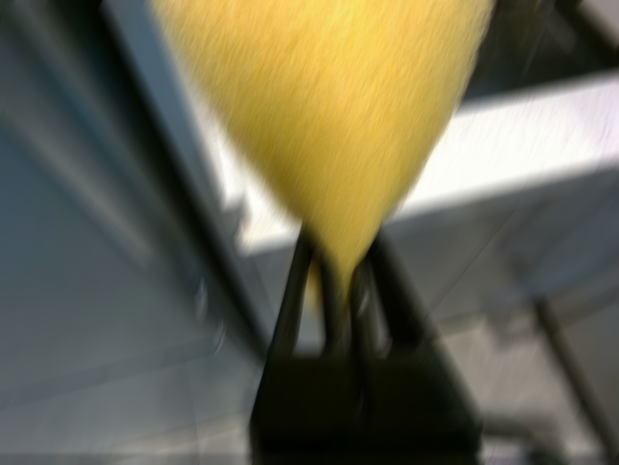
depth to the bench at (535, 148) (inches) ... 16.2
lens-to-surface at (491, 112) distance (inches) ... 17.0
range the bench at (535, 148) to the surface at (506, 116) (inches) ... 1.8
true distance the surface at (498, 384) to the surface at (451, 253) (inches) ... 27.0
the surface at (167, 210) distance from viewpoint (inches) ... 10.8
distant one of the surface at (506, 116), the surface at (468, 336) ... surface at (468, 336)
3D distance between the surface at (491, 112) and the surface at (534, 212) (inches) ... 5.0
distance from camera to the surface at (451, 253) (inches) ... 21.3
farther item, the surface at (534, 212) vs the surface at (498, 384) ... surface at (498, 384)
